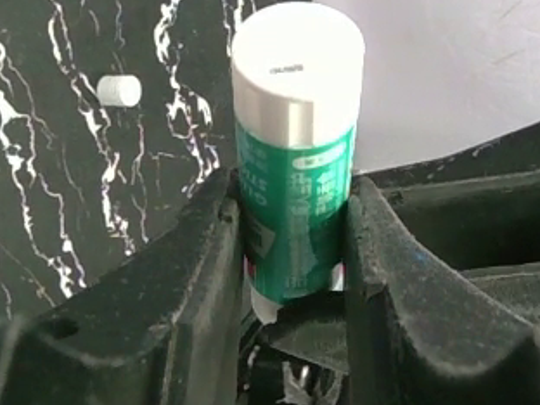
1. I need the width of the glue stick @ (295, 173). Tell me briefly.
Somewhere near 1.9 centimetres.
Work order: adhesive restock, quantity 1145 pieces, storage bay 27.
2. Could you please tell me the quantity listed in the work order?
1145 pieces
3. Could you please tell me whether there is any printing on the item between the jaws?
Yes, there is pale printing on it.
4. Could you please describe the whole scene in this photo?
A dark gripper is holding a green and white tube, which looks like a glue stick, between its two jaws. Behind it is a black surface with white marble-like veins, where a small white object lies on the left. A plain light grey area fills the upper right.
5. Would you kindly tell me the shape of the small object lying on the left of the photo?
A short cylinder
